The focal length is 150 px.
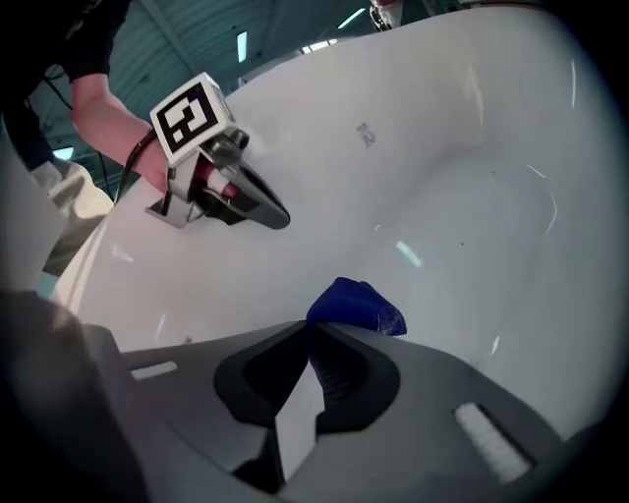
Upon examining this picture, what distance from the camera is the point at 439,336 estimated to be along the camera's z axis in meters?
0.17

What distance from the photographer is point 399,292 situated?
0.25m

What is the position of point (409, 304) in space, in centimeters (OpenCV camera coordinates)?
(17.2, 9.9, 22.8)

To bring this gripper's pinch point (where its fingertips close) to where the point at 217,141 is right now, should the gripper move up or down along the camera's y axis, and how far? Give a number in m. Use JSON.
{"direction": "up", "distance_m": 0.153}

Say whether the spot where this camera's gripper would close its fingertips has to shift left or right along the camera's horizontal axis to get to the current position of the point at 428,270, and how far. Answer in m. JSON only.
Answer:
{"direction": "right", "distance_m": 0.230}

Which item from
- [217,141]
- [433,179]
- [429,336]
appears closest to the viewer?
[217,141]

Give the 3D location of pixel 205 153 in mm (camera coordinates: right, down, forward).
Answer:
(-94, -83, 100)

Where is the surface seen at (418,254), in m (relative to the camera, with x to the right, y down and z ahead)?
(0.220, 0.014, 0.272)

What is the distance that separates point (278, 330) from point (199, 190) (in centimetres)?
16.8

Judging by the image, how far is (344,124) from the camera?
0.28 meters

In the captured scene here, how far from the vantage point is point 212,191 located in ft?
0.45

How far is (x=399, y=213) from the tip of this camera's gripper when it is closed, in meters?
0.38

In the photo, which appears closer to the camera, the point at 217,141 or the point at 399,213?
the point at 217,141

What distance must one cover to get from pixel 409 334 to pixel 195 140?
365 mm

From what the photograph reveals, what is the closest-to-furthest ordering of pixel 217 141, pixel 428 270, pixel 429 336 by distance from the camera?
pixel 217 141 < pixel 429 336 < pixel 428 270

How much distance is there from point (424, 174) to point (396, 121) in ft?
0.62

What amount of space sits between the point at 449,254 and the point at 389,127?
0.37 m

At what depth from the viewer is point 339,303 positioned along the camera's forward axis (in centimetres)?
10.5

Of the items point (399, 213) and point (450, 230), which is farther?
point (399, 213)

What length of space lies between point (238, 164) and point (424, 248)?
0.36m

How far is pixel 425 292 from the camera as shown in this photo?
0.22 metres

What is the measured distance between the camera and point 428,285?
8.85 inches

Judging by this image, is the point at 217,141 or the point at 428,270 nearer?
the point at 217,141

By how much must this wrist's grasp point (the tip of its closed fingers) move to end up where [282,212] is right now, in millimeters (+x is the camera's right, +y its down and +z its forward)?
(-31, -98, 74)

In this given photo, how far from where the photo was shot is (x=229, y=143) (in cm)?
11.7

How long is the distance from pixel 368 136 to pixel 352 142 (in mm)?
59

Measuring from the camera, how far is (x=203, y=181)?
0.427 feet
